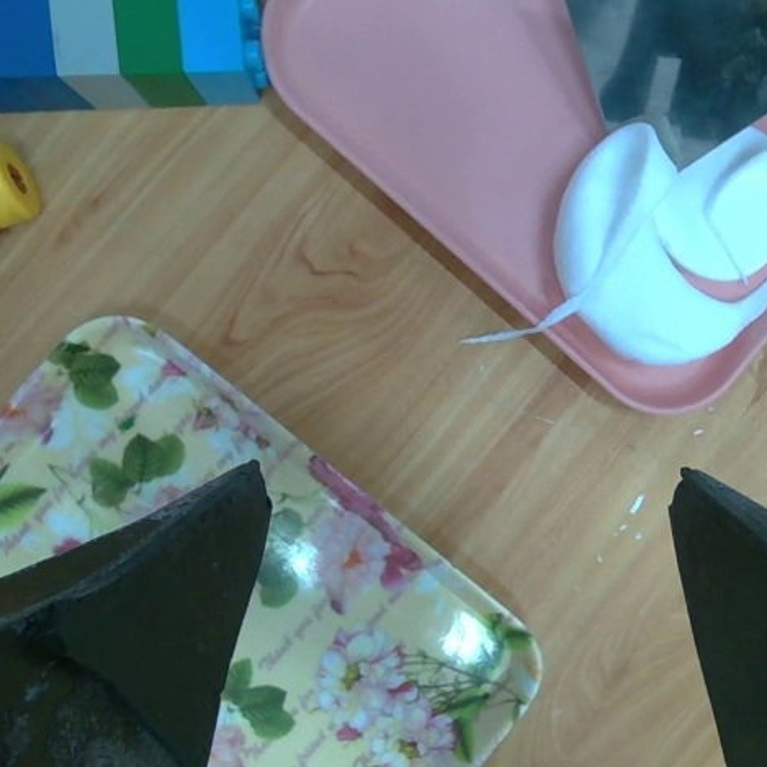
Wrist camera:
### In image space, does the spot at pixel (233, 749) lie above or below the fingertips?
below

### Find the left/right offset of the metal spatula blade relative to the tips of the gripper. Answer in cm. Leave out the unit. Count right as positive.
7.8

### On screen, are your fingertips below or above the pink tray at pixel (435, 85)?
below

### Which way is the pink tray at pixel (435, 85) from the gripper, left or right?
left

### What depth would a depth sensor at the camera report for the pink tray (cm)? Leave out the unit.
26.4

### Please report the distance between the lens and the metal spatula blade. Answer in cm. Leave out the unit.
24.6

